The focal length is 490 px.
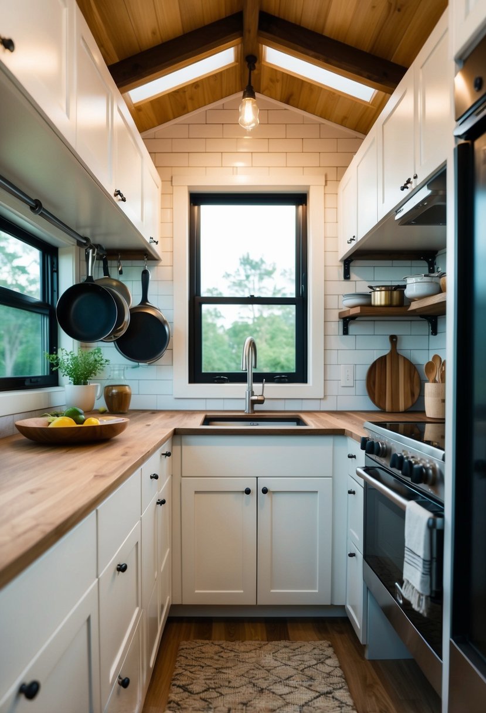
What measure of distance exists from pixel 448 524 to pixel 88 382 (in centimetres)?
199

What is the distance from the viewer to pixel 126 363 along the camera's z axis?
300 cm

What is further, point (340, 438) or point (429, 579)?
point (340, 438)

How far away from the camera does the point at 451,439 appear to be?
1.22m

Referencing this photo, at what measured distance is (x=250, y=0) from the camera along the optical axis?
218 centimetres

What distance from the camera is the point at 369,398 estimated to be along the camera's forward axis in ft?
9.93

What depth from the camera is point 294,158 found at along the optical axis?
3057 millimetres

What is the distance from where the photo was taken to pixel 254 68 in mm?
2721

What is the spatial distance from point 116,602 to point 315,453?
4.16 feet

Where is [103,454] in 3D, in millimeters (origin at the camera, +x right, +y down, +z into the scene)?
(-446, 314, 1573)

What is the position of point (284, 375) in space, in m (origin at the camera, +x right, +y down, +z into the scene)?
(0.26, 0.12, 3.12)

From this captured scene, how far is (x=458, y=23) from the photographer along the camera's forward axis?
121cm

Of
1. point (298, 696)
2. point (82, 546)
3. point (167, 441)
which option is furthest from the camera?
point (167, 441)

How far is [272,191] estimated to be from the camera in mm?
3080

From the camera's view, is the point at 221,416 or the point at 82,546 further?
the point at 221,416

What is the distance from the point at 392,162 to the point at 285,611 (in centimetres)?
214

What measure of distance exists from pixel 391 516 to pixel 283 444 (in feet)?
2.44

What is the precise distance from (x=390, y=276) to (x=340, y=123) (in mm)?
988

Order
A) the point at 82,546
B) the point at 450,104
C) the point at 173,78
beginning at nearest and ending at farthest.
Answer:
the point at 82,546 → the point at 450,104 → the point at 173,78

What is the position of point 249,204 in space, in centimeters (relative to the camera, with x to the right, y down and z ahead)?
(4, -98, 316)

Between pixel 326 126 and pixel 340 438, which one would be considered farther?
pixel 326 126

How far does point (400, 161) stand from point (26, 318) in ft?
6.07

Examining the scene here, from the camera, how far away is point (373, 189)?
2354mm
